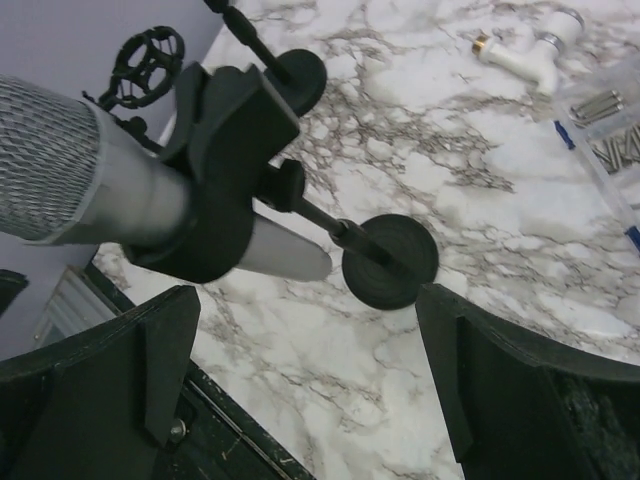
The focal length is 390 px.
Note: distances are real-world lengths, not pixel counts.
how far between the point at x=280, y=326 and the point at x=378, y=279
Close to 0.143 meters.
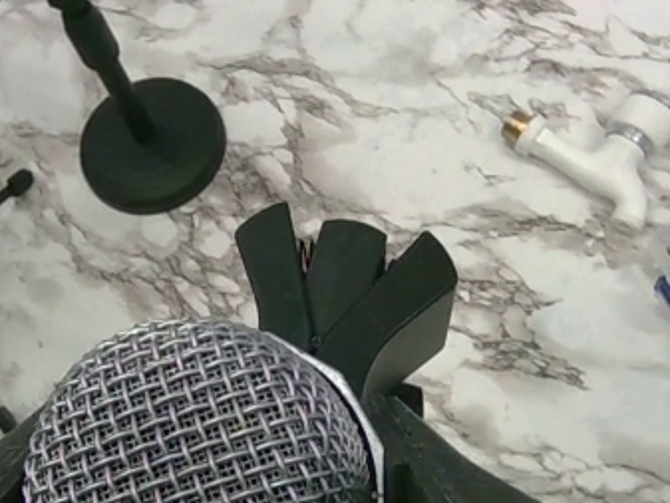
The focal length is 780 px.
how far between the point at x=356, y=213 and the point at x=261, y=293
Close to 0.366 meters.
